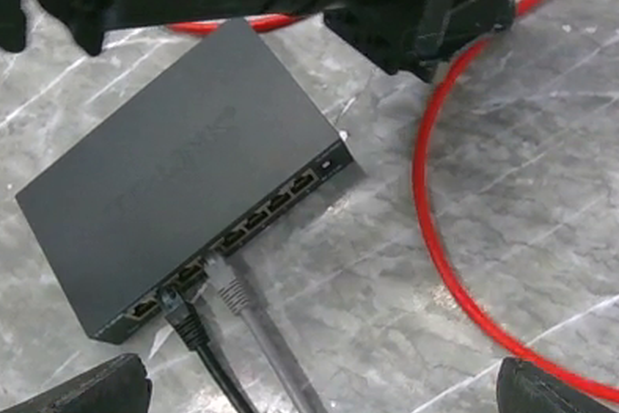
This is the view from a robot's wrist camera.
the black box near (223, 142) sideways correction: 55 millimeters left
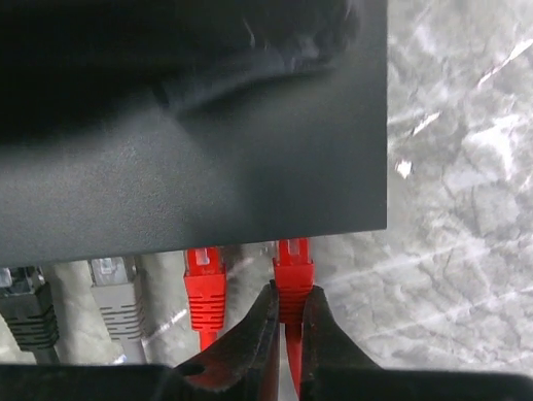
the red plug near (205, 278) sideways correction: 28 millimeters left
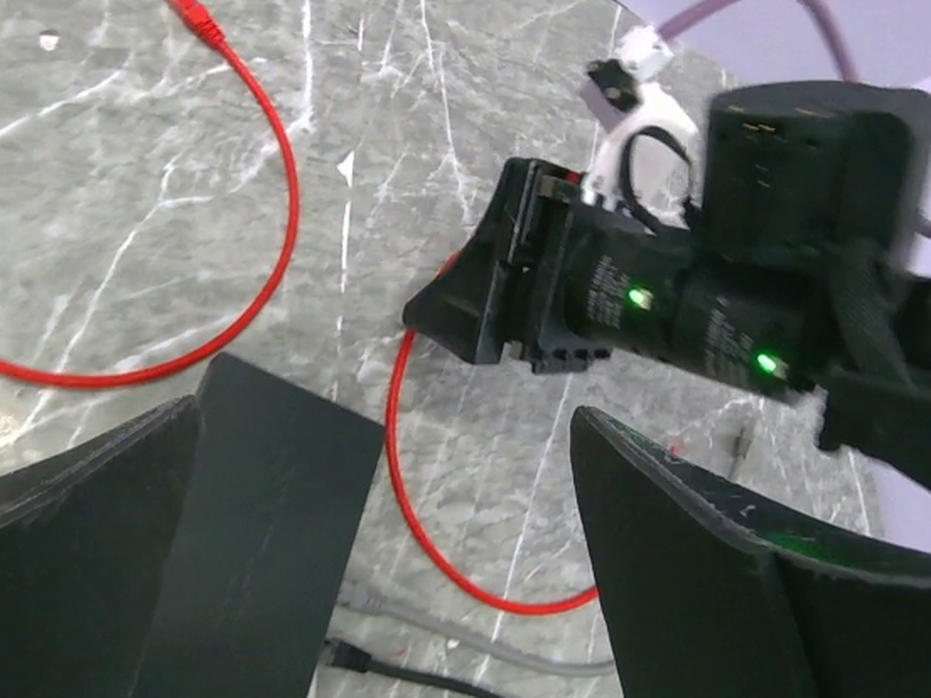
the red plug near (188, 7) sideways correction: 129 millimeters left
